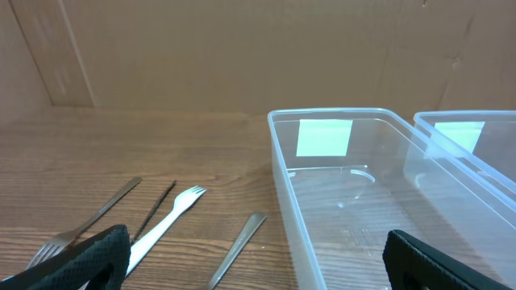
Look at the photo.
[INFO] gap fingertips the white plastic fork located at (187, 197) (cm): 28
[INFO] gap fingertips the container located at (364, 185) (cm): 34
[INFO] gap fingertips the white utensil handle located at (143, 245) (cm): 24
[INFO] gap fingertips the metal fork located at (61, 240) (cm): 29
